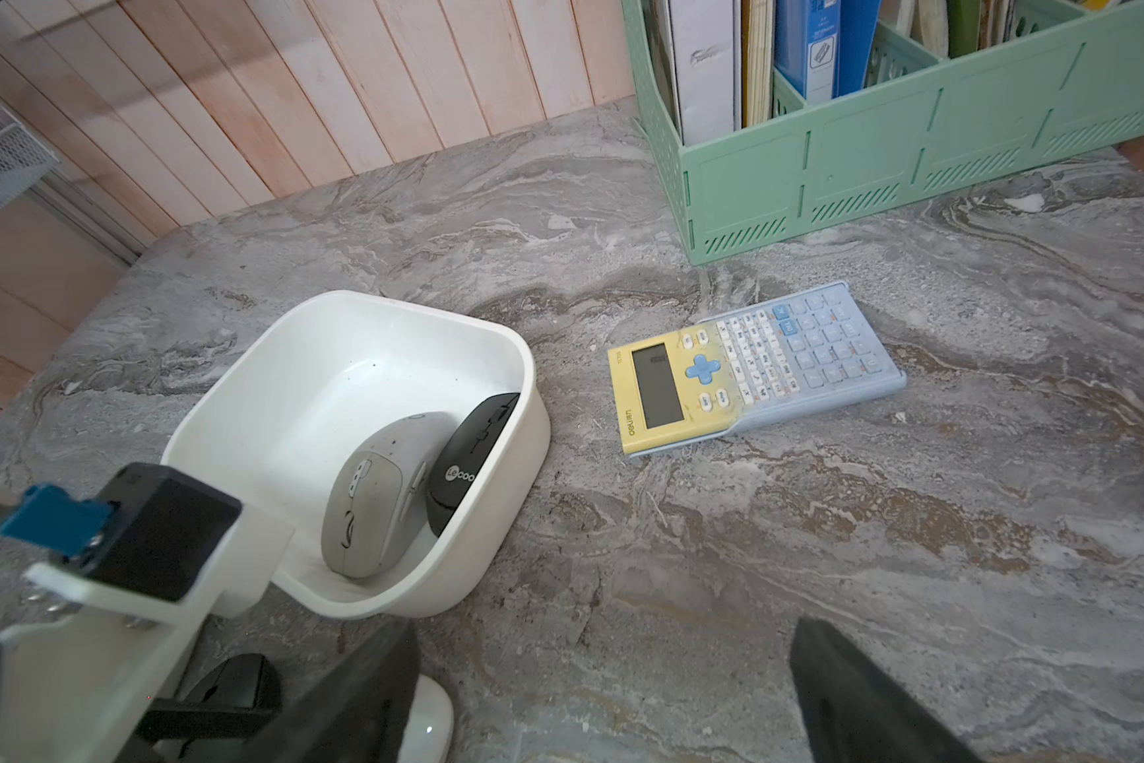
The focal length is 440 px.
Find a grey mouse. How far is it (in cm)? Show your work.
Location: (376, 507)
Opposite edges: (337, 476), (424, 504)
Size in pixels = √((424 - 337)² + (504 - 476)²) = 91 px
Physical size ≈ 5.9 cm
Distance from the camera = focal length · physical size / size in pixels = 440 · 5.9 / 91 = 28.5 cm
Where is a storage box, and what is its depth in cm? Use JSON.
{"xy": [947, 125], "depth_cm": 29.5}
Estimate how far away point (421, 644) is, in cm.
25.2
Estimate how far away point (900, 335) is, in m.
0.28
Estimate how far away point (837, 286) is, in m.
0.29
